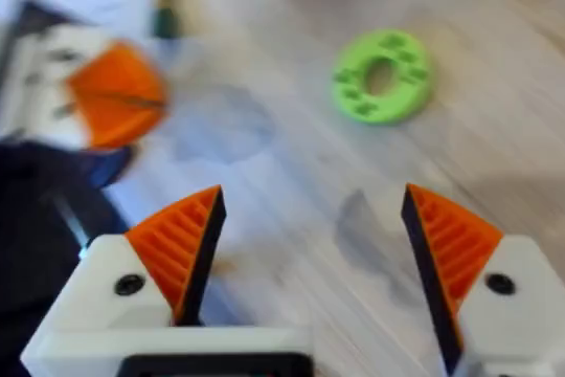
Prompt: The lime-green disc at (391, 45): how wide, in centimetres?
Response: For the lime-green disc at (391, 45), the width is 8.9 centimetres.

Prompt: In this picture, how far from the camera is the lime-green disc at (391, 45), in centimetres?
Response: Seen from the camera, the lime-green disc at (391, 45) lies at a depth of 35.5 centimetres.

